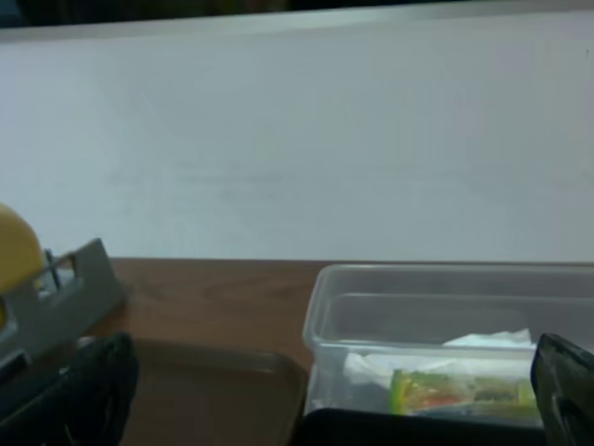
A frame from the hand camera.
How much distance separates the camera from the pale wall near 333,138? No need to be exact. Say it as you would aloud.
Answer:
sixty centimetres
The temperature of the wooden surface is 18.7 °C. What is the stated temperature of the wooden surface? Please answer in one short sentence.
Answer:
The temperature of the wooden surface is 18.7 °C.
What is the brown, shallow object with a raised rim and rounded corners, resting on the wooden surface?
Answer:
A brown tray
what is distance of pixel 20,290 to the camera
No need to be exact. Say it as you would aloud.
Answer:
forty-four centimetres
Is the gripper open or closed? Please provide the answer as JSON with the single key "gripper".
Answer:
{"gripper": "open"}
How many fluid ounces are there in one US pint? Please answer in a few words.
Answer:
16 US fluid ounces
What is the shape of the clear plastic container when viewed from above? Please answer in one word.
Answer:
Rectangular
